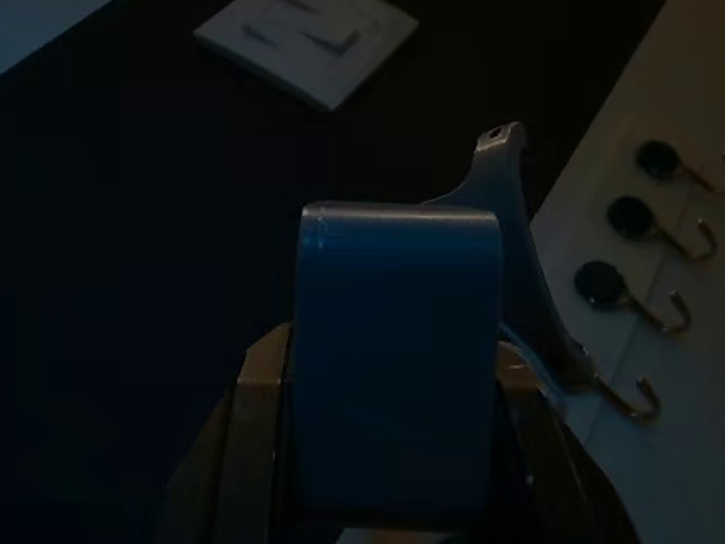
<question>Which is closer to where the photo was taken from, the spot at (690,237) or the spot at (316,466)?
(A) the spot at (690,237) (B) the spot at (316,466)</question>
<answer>B</answer>
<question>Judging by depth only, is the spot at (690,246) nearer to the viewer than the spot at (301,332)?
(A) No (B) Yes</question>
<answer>A</answer>
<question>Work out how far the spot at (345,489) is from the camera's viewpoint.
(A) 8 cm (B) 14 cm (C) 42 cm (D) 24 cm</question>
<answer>A</answer>
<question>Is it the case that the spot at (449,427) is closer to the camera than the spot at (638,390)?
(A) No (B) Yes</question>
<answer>B</answer>
